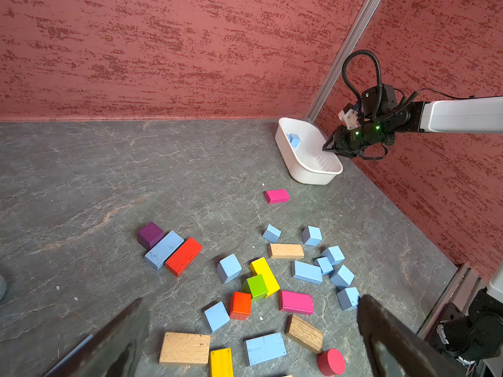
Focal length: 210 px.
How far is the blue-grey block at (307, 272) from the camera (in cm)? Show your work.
Physical size ≈ 6.6 cm
Opposite edges: (291, 268), (322, 276)
Apparent size = √((322 - 291)² + (276 - 268)²) = 32 px
Distance = focal length × physical size / apparent size = 210 × 6.6 / 32 = 43.3 cm
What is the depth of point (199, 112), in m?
0.672
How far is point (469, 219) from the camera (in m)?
0.616
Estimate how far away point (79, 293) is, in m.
0.295
